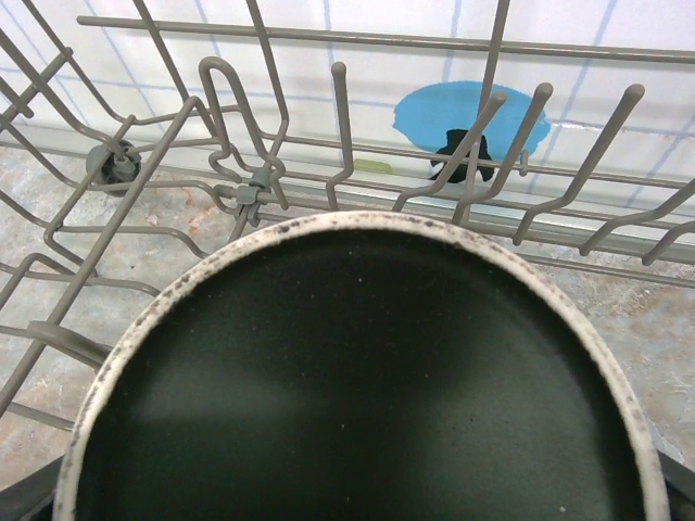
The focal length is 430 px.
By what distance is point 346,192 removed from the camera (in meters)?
0.271

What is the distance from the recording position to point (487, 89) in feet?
0.738

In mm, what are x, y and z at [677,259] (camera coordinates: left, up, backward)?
(-157, 1, -203)

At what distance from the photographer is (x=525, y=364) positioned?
0.064m

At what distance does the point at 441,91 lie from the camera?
0.778 feet

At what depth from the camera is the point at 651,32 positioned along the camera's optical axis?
18.5 centimetres

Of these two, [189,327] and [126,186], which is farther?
[126,186]

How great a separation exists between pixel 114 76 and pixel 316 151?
0.159 m

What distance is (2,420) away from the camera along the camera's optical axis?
21.3 cm

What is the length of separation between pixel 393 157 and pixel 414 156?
1.7cm

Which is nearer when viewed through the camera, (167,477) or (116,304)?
(167,477)

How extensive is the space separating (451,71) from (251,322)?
0.204 metres

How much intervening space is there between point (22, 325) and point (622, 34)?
34.6 centimetres

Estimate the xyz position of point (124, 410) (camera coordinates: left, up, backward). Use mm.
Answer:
(34, -22, -62)

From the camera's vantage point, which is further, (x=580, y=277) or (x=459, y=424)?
(x=580, y=277)

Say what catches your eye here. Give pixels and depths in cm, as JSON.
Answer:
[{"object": "black mug", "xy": [368, 368], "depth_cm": 6.5}]

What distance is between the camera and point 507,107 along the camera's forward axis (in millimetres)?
235

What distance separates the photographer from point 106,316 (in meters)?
0.237
